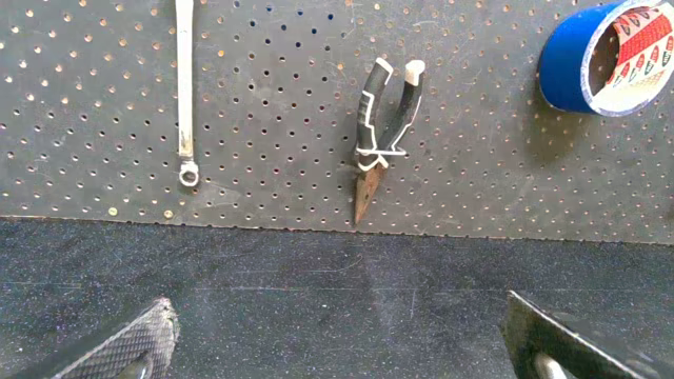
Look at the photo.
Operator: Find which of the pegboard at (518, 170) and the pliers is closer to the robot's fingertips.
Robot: The pliers.
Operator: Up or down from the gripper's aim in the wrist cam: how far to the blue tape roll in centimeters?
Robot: 6.1cm up.
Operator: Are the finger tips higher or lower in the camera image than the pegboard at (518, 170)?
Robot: Lower.
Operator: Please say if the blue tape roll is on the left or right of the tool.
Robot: Right.
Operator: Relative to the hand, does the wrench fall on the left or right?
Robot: Left.
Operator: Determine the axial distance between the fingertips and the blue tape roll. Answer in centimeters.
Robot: About 26.4cm.
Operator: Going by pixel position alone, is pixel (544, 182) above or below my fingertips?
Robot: Above.
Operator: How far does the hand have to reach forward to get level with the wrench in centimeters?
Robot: About 22.4cm.
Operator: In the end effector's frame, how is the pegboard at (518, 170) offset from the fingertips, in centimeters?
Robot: 18.7cm right; 7.1cm down; 28.2cm forward.
